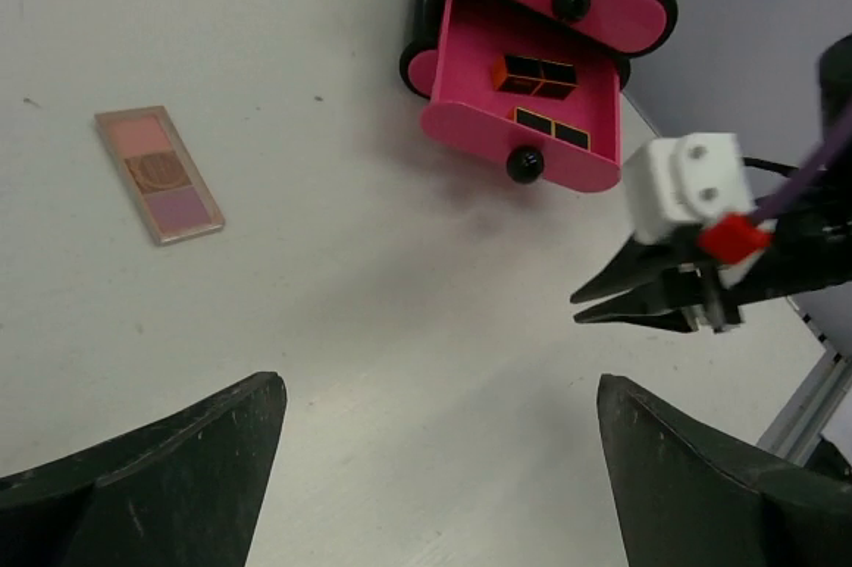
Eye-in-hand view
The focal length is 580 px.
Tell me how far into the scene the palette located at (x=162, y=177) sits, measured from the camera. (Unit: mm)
About 398 mm from the camera.
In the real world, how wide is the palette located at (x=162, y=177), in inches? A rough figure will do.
About 2 in.
